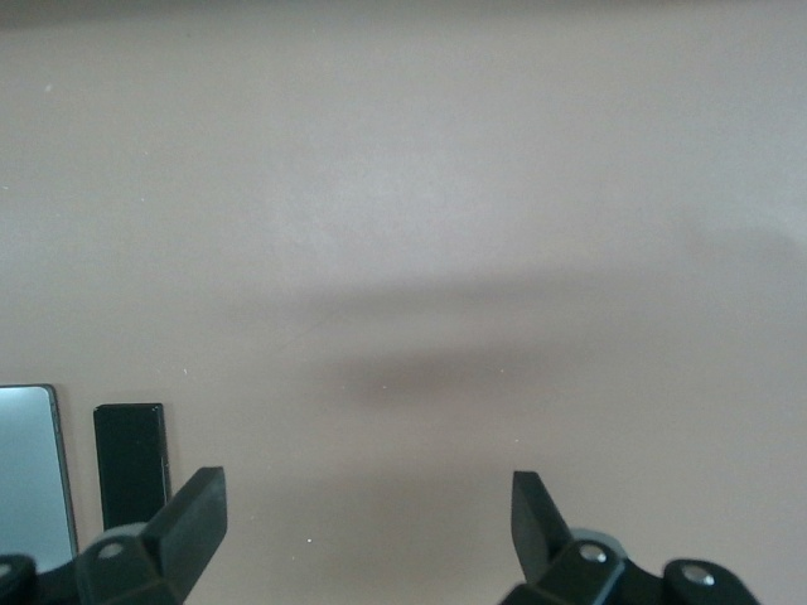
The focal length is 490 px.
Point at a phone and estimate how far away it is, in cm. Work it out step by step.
Position in the image: (130, 461)
Edge pixels: (127, 403), (138, 521)
Size in the image = sqrt((138 - 127)**2 + (521 - 403)**2) = 119 px
Physical size ~ 13.5 cm
Distance = focal length * physical size / size in the image = 490 * 13.5 / 119 = 55.6 cm
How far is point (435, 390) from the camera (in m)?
0.526
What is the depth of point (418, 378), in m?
0.524
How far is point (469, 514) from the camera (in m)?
0.544
